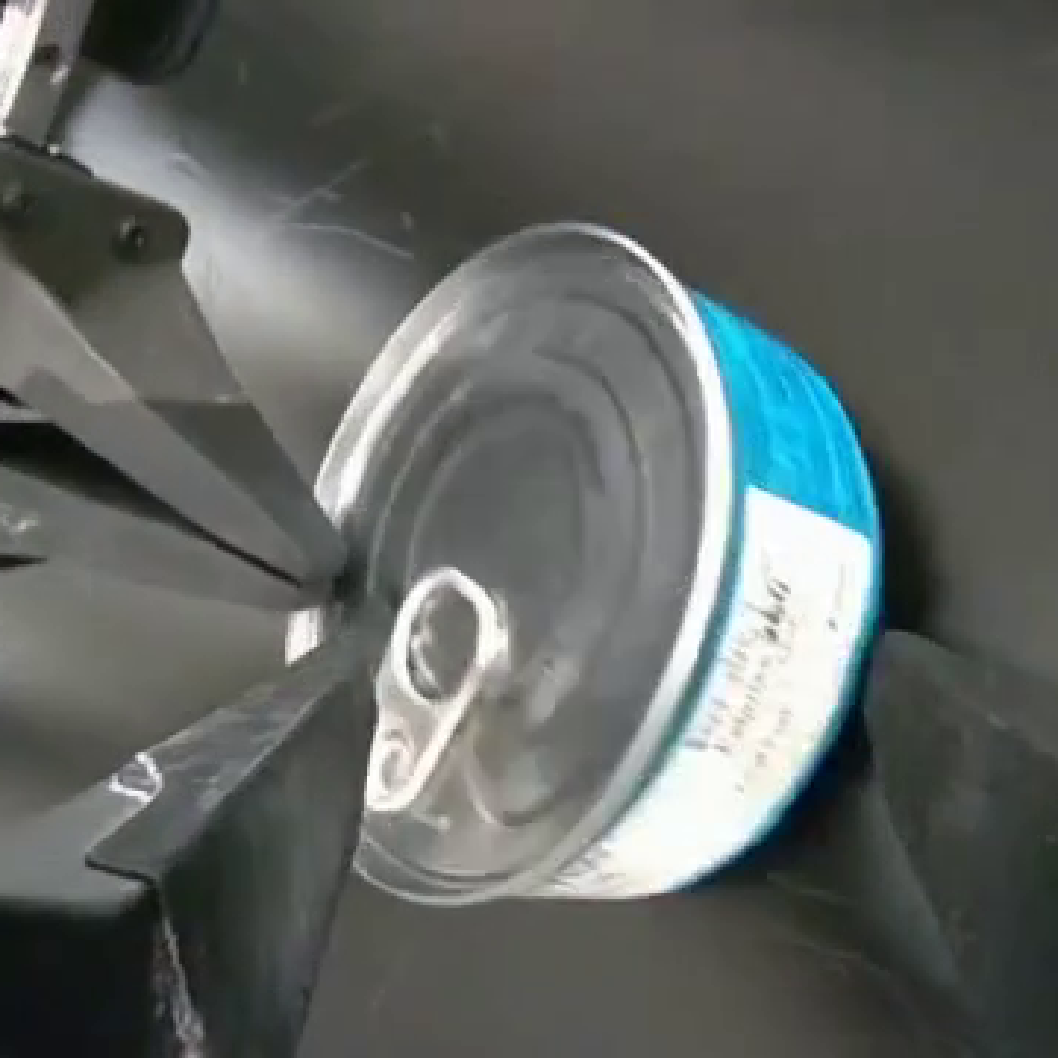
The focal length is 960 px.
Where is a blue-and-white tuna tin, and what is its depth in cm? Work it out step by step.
Pixel: (598, 495)
Endpoints: (528, 895), (654, 255)
Span in pixels = sqrt((654 - 528)^2 + (895 - 255)^2) = 652 px
True span ≈ 7.7 cm
Depth = focal length * true span / span in pixels = 960 * 7.7 / 652 = 11.3 cm
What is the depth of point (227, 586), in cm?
14.4
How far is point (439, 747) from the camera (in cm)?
12.3
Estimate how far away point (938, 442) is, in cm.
13.3
